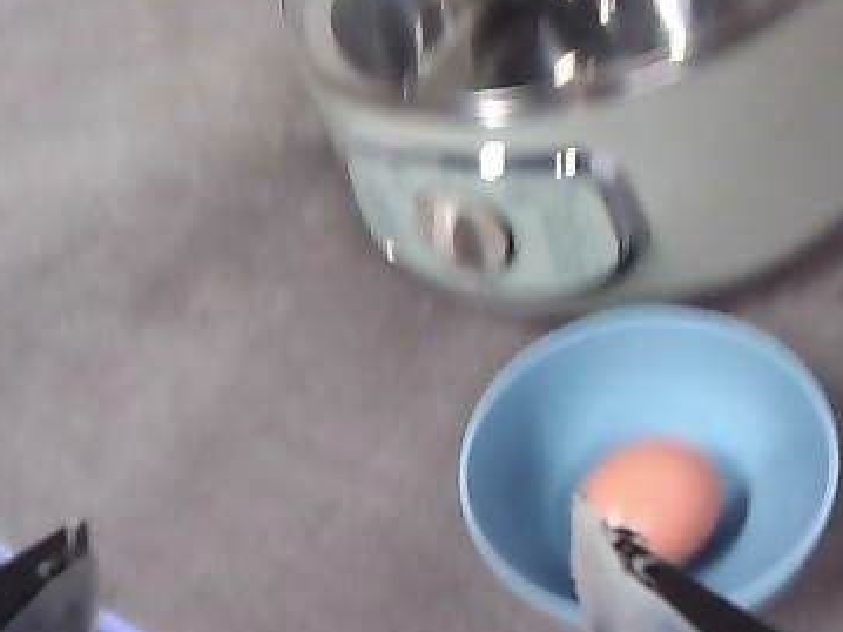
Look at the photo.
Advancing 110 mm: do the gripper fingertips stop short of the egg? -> yes
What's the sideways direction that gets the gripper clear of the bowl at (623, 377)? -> left
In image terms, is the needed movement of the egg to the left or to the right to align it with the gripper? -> left
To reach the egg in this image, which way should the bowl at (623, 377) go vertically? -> down
